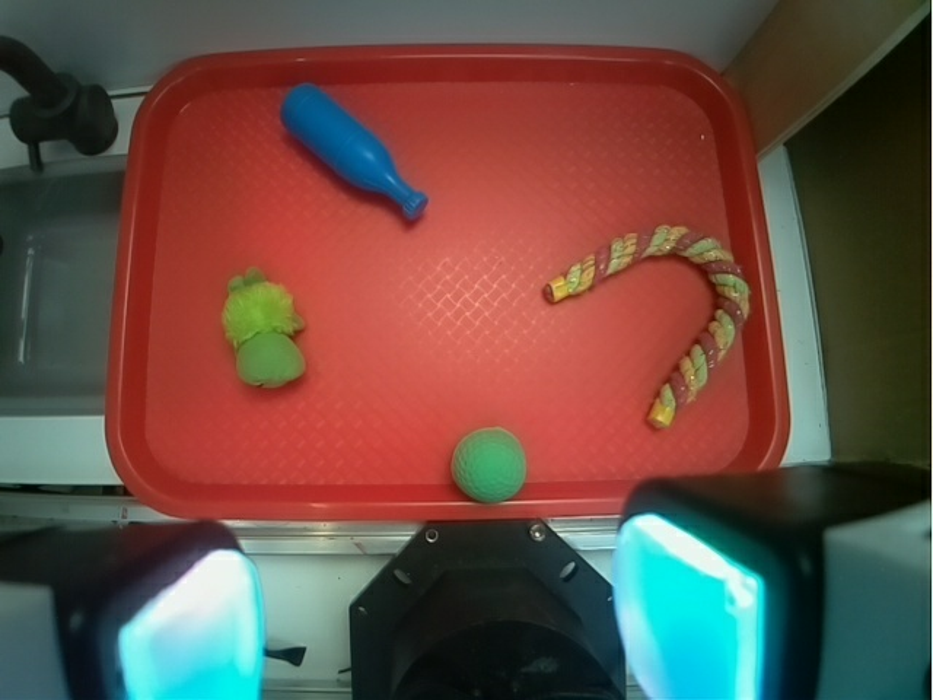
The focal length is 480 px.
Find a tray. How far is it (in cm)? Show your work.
Location: (438, 306)
Edges: (115, 283), (773, 283)
Size in the image = 773 - 115 = 658 px
Actual size ~ 39.7 cm
Distance = focal length * actual size / size in the image = 480 * 39.7 / 658 = 29.0 cm
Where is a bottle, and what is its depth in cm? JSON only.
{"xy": [346, 146], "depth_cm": 28.1}
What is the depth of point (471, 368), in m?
0.285
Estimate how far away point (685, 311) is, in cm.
28.8
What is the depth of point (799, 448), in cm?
28.3
